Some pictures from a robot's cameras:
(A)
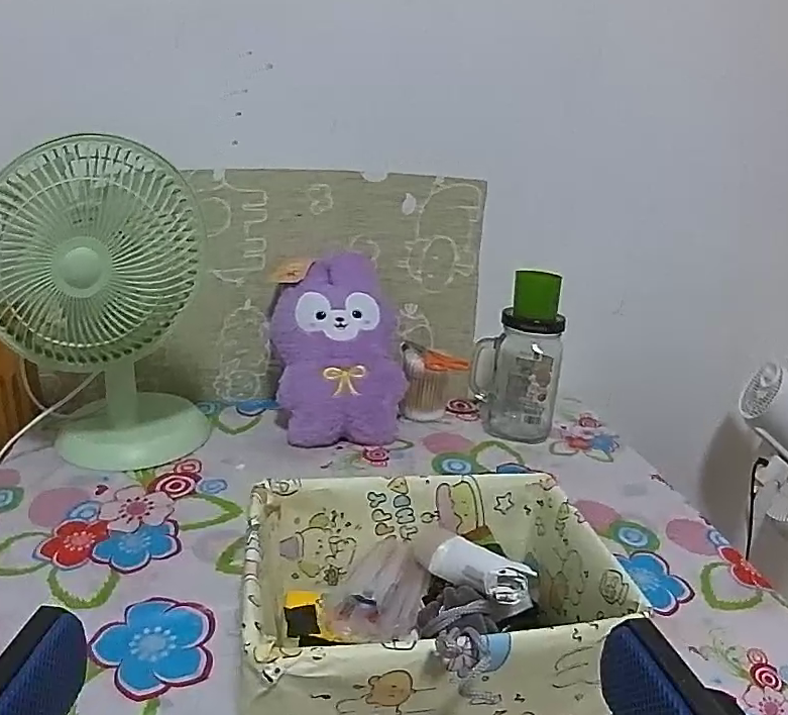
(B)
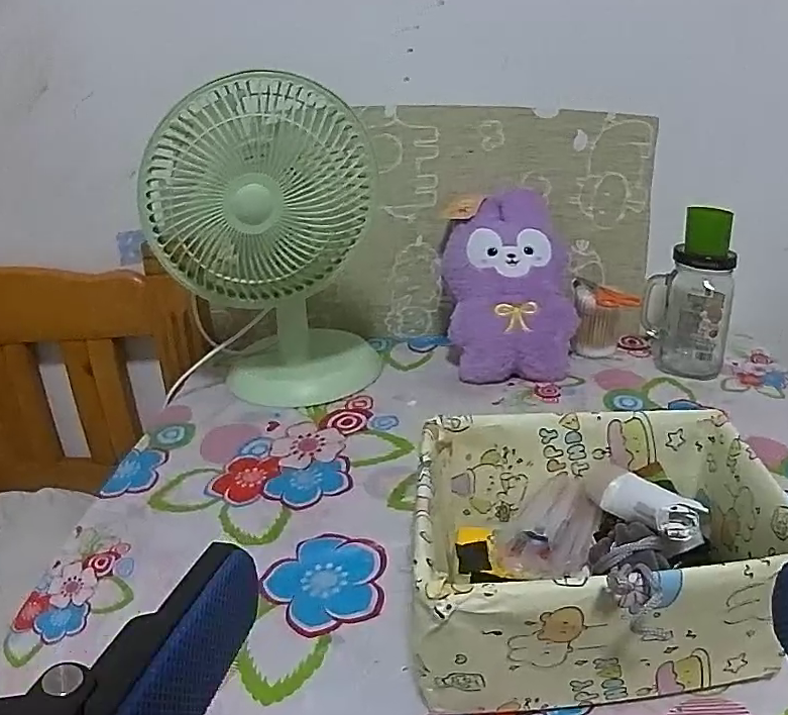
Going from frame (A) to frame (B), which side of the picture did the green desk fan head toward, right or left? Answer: Right
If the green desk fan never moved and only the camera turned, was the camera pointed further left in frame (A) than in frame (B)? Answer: No
